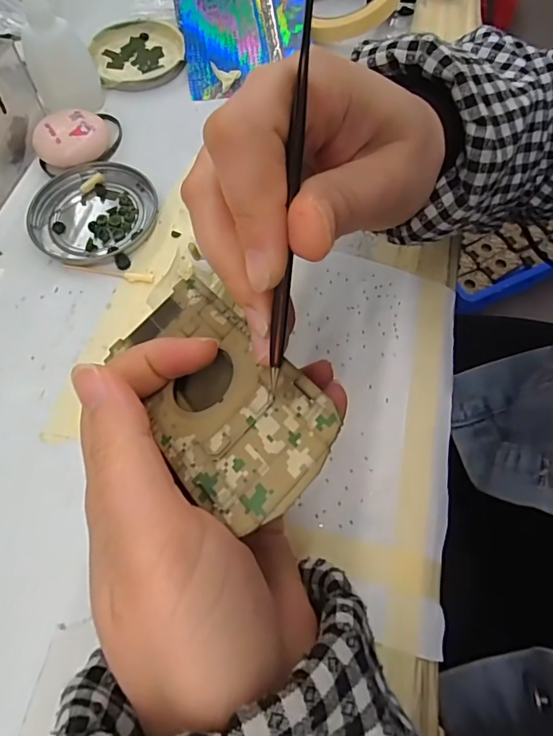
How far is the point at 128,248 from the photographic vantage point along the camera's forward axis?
0.971 ft

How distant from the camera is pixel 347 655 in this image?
0.459ft

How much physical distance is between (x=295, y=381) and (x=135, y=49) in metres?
0.364

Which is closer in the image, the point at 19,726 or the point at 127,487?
the point at 127,487

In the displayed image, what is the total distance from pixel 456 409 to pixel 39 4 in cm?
44.9

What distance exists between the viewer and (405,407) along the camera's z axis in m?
0.264

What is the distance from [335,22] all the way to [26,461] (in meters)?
0.380

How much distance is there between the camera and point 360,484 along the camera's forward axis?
252mm

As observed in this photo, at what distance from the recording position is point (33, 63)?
0.987 feet

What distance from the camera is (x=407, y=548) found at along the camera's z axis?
0.796 ft

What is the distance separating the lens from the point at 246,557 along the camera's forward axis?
14.7 centimetres

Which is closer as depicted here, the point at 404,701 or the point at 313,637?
the point at 313,637

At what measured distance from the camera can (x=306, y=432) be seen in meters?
0.153

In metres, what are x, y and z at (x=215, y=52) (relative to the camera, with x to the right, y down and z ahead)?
(-0.048, -0.251, 0.344)

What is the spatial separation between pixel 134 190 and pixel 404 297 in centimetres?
19.3

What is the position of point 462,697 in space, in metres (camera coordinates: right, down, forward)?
(0.115, 0.195, 0.339)

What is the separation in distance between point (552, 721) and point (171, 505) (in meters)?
0.258

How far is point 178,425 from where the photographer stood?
17.1 centimetres

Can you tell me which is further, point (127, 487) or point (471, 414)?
point (471, 414)

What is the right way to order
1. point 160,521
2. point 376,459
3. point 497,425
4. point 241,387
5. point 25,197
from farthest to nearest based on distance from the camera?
point 497,425 > point 25,197 > point 376,459 > point 241,387 > point 160,521

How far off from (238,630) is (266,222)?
0.333ft

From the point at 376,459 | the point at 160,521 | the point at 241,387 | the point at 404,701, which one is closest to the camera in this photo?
the point at 160,521

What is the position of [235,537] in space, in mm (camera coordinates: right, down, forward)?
(-11, 45, 148)
